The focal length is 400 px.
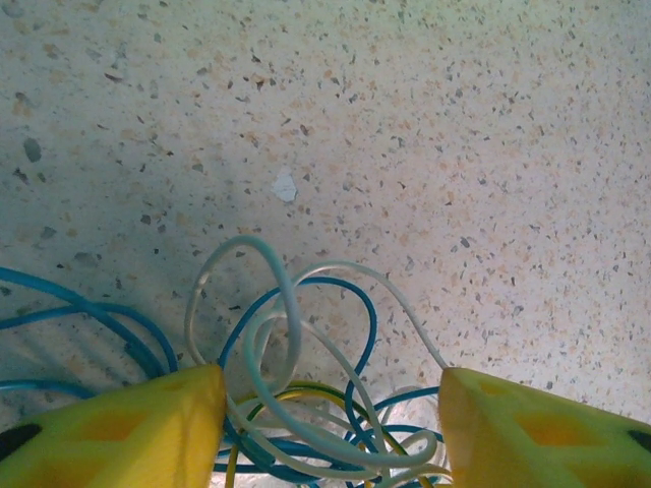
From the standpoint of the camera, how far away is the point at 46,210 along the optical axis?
9.4 cm

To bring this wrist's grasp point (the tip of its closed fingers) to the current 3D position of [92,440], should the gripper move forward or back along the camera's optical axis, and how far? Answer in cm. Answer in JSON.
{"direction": "back", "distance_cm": 3.0}

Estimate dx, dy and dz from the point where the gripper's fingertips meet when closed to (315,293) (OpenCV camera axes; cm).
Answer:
(-0.4, -1.9, 2.9)

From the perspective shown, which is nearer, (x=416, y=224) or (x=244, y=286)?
(x=244, y=286)

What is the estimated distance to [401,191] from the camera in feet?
0.45

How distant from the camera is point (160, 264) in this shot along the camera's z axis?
0.10m

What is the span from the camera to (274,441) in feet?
0.36

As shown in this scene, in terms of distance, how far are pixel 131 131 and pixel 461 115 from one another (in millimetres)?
116

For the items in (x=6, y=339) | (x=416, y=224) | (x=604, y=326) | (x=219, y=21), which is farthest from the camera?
(x=604, y=326)

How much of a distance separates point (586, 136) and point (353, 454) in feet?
0.60

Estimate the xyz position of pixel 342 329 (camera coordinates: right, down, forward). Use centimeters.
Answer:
(0.5, 2.7, 12.5)

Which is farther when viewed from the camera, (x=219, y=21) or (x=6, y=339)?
(x=219, y=21)

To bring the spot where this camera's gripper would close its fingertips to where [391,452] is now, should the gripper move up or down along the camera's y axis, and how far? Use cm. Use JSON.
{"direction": "down", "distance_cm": 3.3}

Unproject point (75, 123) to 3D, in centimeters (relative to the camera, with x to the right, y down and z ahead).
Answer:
(-6.2, -3.0, 9.7)

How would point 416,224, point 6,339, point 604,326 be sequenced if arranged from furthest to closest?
point 604,326
point 416,224
point 6,339

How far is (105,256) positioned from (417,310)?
0.10 metres

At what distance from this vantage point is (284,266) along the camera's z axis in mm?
118

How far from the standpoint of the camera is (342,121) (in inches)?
5.11

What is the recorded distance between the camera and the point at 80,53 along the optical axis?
0.10 m

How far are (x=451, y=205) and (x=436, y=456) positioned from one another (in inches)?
3.51

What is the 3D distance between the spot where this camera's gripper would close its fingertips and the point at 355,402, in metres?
0.03

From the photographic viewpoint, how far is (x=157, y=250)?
10.4cm

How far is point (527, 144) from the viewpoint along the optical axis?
16.8 cm

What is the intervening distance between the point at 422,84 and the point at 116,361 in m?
0.13

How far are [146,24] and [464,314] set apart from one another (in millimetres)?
138

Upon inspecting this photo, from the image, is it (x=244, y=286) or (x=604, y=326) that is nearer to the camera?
(x=244, y=286)

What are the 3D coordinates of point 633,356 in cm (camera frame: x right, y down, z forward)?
(15.0, 5.5, 19.0)
